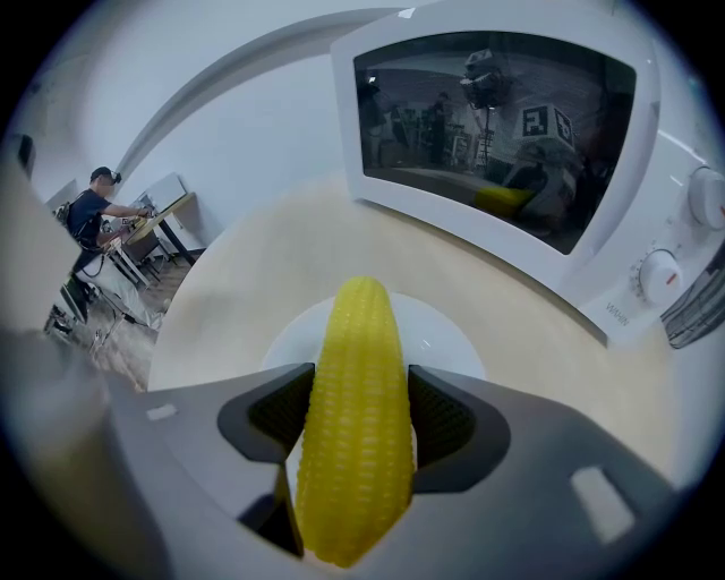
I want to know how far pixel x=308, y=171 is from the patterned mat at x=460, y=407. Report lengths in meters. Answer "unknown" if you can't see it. unknown
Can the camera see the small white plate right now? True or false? true
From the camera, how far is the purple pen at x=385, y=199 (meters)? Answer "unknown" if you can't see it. unknown
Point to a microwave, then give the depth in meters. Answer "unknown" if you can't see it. x=499, y=148, 0.099 m
